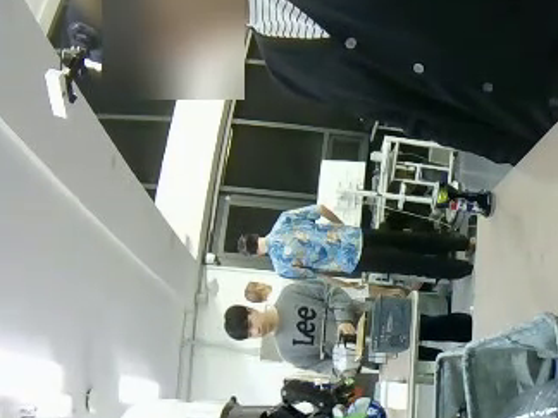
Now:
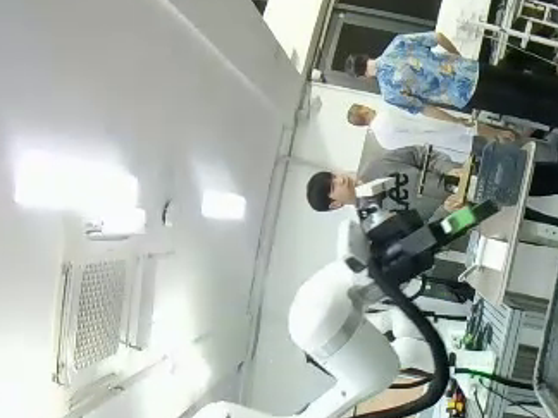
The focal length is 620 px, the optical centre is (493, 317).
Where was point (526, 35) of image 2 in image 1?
[401, 196]
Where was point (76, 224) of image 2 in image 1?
[12, 410]
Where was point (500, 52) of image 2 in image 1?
[380, 216]
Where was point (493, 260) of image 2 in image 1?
[396, 401]
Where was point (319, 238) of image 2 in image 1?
hidden
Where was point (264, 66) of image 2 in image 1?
[162, 254]
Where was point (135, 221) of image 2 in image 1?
[63, 406]
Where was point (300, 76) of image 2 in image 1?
[195, 261]
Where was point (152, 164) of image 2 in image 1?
[72, 352]
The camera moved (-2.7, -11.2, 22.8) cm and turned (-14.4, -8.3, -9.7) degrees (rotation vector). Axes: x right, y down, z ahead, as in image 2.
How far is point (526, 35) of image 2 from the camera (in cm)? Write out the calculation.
Match in image 1: (401, 196)
Lens distortion: too large to triangulate
Depth by eye: about 458.1 cm
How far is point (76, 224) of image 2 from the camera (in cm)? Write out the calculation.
Match in image 1: (12, 410)
Lens distortion: too large to triangulate
Depth by eye: about 230.7 cm
